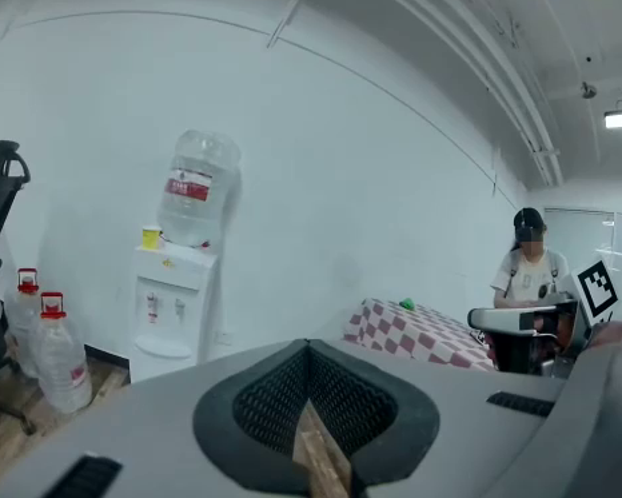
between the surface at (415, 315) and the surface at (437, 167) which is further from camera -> surface at (437, 167)
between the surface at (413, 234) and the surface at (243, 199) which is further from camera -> surface at (413, 234)
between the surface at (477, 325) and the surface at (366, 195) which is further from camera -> surface at (366, 195)
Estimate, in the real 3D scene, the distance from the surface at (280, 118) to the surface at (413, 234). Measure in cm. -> 114.9
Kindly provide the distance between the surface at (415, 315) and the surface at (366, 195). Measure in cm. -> 77.0
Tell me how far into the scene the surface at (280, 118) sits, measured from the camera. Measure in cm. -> 95.1
